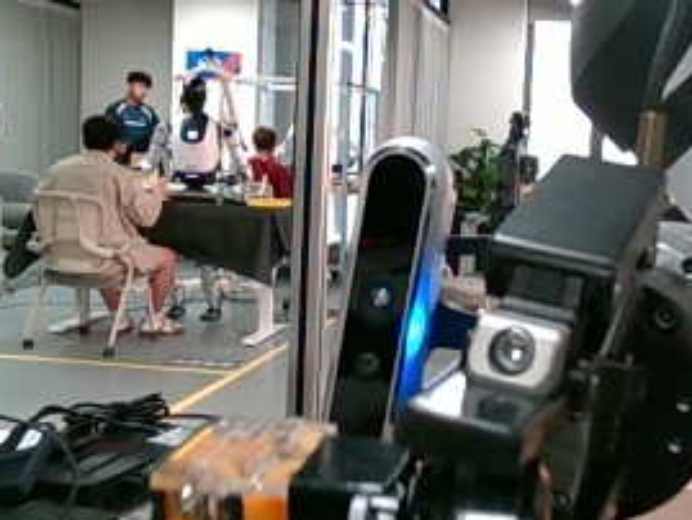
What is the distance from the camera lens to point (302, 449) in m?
0.255

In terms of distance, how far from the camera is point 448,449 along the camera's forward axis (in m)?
0.225

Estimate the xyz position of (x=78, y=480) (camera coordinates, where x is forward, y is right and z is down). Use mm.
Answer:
(1288, -321, 271)

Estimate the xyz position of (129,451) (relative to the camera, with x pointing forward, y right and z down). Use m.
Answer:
(1.423, -0.288, 0.263)

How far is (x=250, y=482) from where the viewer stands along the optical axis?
9.50 inches

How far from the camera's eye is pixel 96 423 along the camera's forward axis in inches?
58.47

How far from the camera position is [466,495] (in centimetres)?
23.1

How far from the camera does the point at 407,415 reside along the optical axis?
0.231m

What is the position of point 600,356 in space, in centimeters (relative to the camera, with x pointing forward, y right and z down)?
(25.3, 6.6, 2.5)

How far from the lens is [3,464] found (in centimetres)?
128.7

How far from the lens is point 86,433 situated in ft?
4.788

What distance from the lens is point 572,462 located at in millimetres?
260
